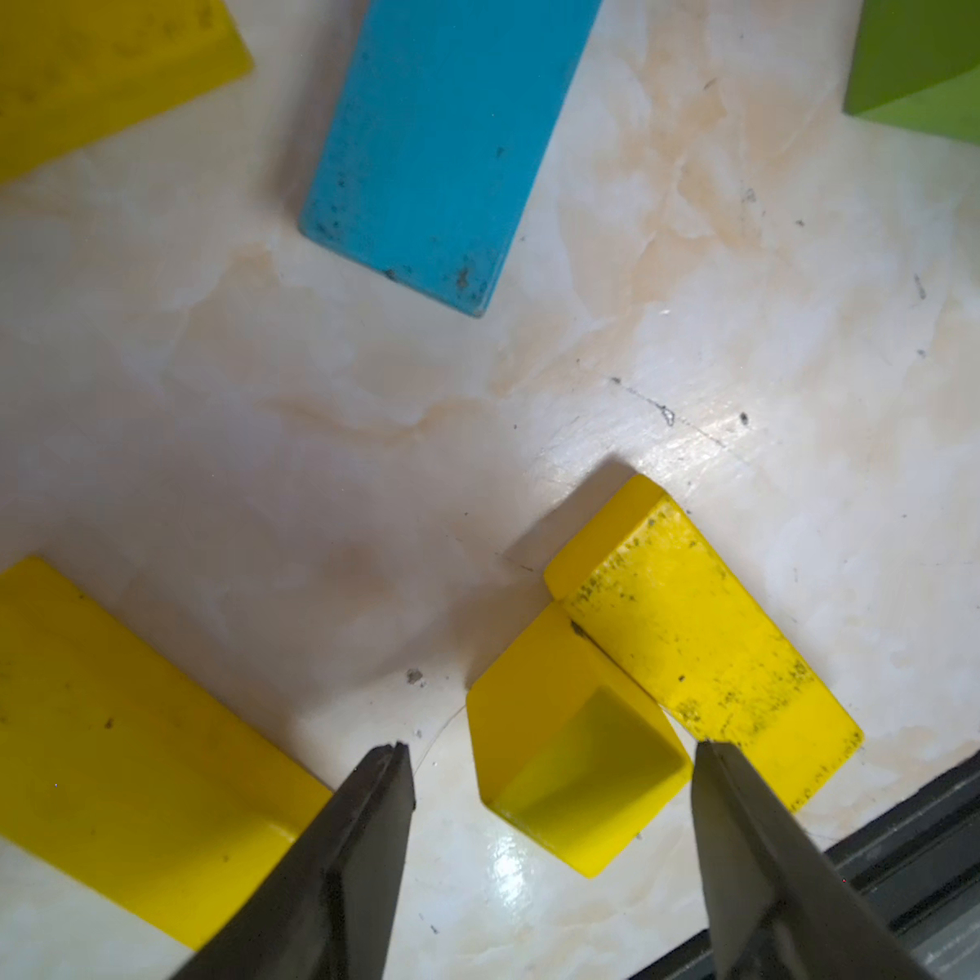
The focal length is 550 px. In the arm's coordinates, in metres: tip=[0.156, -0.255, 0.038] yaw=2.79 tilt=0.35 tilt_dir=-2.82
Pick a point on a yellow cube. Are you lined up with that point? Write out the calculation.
Yellow cube: at (581, 760)
Spot straight below the gripper: (546, 775)
Error right in the image ≈ 0.006 m
Error up in the image ≈ 0.001 m
Image right, in the arm's axes = (cos(yaw), sin(yaw)) = (cos(2.79), sin(2.79)) = (-0.939, 0.344)
Image up, in the arm's axes = (-sin(yaw), cos(yaw)) = (-0.344, -0.939)
Move = error right * image right + error up * image up = 0.006 * (-0.939, 0.344) + 0.001 * (-0.344, -0.939) = (-0.006, 0.001) m
Goal = tip + move = (0.156, -0.255) + (-0.006, 0.001) = (0.150, -0.254) m
Length of the move = sqrt((-0.006)^2 + 0.001^2) = 0.006 m
Lined up (within 0.02 m)? 0.006 < 0.02, so yes
